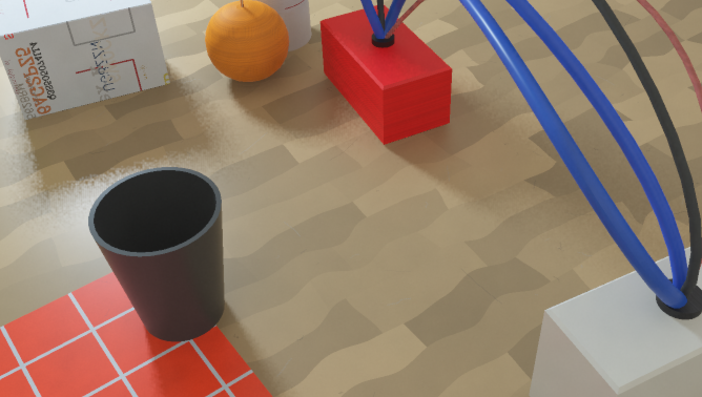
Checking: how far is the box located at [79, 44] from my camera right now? 25.9 in
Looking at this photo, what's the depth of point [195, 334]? 19.5 in
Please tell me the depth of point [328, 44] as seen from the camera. 26.6 in
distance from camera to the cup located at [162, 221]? 19.8 in
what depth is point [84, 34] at 25.7 in
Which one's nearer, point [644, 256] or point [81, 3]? point [644, 256]
